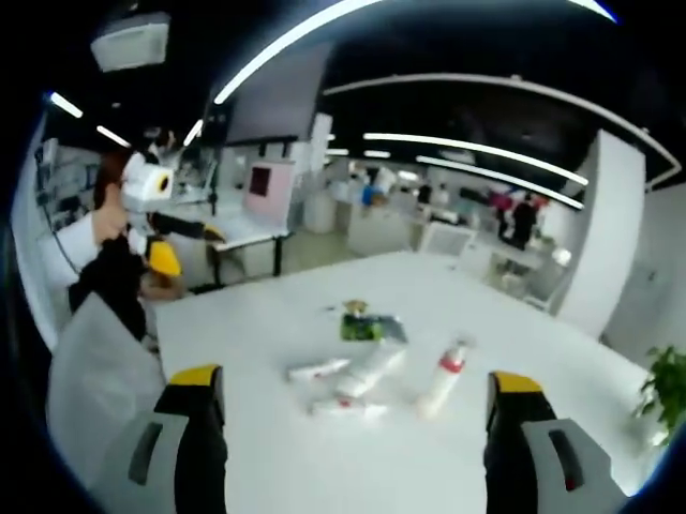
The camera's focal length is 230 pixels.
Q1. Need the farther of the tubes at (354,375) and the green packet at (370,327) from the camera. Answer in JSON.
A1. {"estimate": "green packet"}

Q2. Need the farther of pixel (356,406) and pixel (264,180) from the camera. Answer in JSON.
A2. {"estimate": "pixel (264,180)"}

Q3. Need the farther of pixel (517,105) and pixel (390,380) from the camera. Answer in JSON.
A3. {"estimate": "pixel (517,105)"}

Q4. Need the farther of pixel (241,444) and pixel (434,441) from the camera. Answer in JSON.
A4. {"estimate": "pixel (434,441)"}

